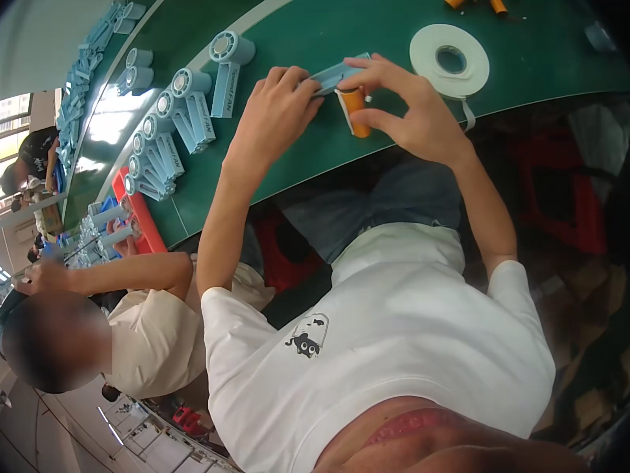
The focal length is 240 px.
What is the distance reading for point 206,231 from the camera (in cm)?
32.0

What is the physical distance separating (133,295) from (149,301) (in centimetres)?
39.0

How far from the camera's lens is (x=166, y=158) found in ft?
1.33

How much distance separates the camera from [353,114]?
23.0cm

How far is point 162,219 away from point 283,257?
455 millimetres

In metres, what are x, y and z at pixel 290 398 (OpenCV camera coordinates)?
(-0.023, 0.172, 0.215)

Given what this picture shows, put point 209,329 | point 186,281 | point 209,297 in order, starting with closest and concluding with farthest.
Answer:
point 209,329
point 209,297
point 186,281

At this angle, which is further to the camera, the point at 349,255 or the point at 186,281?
the point at 349,255

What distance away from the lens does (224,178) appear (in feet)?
0.89

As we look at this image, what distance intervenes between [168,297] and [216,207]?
24.1 centimetres

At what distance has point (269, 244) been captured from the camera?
2.933 feet

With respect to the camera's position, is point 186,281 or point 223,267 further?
point 186,281

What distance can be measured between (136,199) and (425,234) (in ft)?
2.37

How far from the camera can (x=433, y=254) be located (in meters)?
0.46

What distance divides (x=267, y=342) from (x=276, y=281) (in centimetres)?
53.6

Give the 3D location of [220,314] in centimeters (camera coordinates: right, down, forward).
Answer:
(-13.2, 11.0, 31.1)

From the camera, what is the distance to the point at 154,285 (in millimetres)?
389

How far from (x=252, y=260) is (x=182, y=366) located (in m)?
0.39

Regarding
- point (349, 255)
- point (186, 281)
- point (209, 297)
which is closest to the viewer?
point (209, 297)

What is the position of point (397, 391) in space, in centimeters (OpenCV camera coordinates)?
(7.4, 13.3, 16.9)

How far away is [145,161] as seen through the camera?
1.410ft

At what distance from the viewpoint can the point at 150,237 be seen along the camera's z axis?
1.743 ft
